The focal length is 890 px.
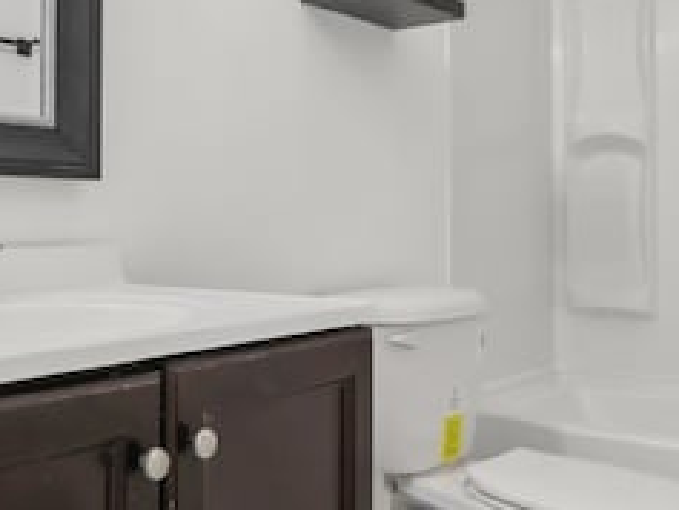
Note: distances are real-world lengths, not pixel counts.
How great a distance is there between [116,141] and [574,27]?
2107 millimetres

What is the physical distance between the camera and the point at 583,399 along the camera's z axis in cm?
306

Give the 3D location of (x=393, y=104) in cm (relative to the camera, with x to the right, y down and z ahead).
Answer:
(12, -37, 227)

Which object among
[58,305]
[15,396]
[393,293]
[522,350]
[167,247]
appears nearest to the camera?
[15,396]

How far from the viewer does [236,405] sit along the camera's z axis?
1.00 metres

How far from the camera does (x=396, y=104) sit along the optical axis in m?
2.28

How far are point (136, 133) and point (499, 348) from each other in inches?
62.5

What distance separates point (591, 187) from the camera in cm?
314

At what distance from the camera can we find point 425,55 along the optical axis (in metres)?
2.40

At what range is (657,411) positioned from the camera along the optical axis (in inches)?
118

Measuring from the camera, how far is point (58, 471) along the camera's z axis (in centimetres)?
77

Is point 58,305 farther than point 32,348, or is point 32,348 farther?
point 58,305

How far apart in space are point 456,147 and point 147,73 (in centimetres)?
120

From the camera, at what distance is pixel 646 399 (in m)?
3.02

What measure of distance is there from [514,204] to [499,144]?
0.20 metres

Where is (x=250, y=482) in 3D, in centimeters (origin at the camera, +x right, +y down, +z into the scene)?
(-11, 26, 102)

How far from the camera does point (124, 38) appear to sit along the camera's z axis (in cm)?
150

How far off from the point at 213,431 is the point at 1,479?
0.28 metres

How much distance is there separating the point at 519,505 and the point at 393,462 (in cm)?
24

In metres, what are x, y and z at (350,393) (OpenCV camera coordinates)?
(0.01, 0.18, 1.21)

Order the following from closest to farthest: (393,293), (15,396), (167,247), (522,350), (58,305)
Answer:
(15,396) → (58,305) → (167,247) → (393,293) → (522,350)

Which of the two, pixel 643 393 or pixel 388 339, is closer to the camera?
pixel 388 339

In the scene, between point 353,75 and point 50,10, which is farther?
point 353,75
